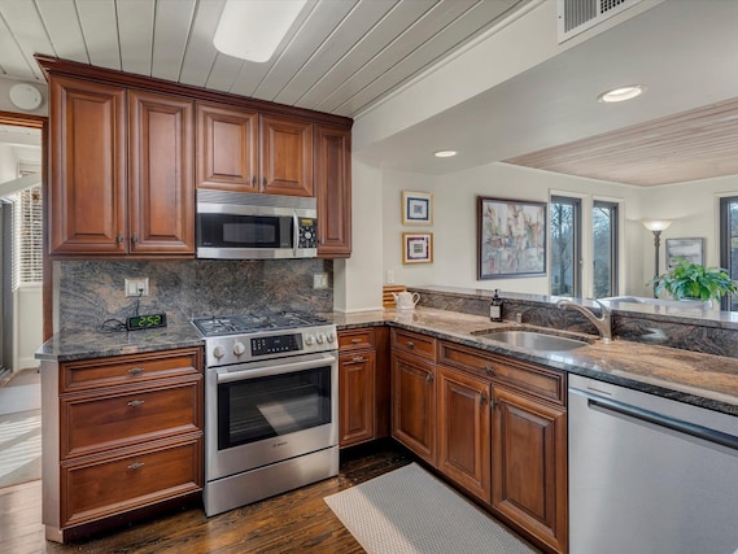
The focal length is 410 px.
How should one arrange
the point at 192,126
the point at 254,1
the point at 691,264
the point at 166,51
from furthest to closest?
the point at 691,264
the point at 192,126
the point at 166,51
the point at 254,1

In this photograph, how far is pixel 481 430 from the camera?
6.83 ft

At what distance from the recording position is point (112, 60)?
2.09 m

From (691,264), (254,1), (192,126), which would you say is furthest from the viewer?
(691,264)

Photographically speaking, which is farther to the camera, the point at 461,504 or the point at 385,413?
the point at 385,413

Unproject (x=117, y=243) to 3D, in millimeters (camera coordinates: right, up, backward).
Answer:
(-1417, 189, -2262)

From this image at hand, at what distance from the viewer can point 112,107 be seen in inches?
87.7

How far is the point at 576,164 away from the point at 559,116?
2.58 meters

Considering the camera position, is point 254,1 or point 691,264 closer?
point 254,1

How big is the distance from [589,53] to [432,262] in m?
2.44

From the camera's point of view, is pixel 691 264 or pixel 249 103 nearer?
pixel 249 103

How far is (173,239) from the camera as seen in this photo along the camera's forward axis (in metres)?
2.42

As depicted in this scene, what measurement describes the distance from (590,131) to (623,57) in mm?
1004

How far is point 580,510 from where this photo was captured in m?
1.62

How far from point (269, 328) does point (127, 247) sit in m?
0.92

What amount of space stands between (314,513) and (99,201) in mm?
2056

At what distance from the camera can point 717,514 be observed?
1.26 meters

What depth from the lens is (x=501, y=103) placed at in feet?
6.52

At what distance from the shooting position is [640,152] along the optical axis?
399 centimetres

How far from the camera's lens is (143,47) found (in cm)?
196

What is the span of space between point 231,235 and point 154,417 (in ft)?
3.64

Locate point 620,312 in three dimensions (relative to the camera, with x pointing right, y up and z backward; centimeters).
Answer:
(127, -18, -207)

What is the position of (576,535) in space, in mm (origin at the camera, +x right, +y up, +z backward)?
(829, -1033, -1641)
